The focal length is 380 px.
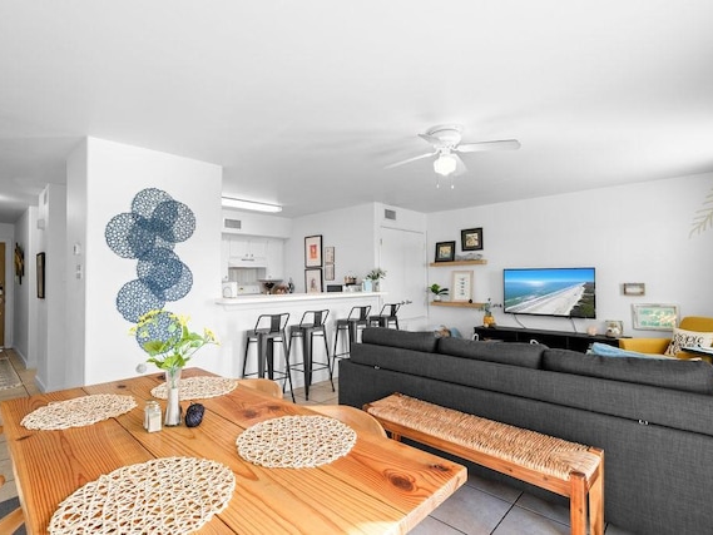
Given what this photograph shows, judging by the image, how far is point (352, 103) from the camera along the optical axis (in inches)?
103

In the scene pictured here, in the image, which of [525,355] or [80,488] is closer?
[80,488]

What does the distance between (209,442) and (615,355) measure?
7.83 ft

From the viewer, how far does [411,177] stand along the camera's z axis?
4593 millimetres

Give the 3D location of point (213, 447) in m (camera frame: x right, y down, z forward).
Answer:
(-0.47, 0.59, 1.23)

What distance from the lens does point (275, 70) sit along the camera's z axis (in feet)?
7.15

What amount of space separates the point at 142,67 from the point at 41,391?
168 inches

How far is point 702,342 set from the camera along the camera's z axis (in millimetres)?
4093

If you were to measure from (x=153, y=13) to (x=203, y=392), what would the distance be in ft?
5.74

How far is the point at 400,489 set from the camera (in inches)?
39.6

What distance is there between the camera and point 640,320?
496 centimetres

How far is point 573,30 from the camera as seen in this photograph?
6.24 ft

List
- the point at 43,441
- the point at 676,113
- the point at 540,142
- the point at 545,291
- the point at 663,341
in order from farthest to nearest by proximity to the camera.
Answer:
the point at 545,291, the point at 663,341, the point at 540,142, the point at 676,113, the point at 43,441

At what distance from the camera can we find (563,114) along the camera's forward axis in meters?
2.86

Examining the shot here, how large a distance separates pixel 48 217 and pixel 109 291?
2067 millimetres

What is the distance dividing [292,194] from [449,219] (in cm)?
290

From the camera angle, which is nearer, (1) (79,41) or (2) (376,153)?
(1) (79,41)

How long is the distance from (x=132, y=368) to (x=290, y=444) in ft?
8.78

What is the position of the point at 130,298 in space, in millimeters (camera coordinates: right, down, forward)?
(-1947, 270, 3233)

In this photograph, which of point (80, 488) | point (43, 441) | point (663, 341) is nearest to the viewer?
point (80, 488)

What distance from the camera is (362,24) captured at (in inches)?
71.3

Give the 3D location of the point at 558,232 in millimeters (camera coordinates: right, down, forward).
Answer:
(2892, -505, 5619)
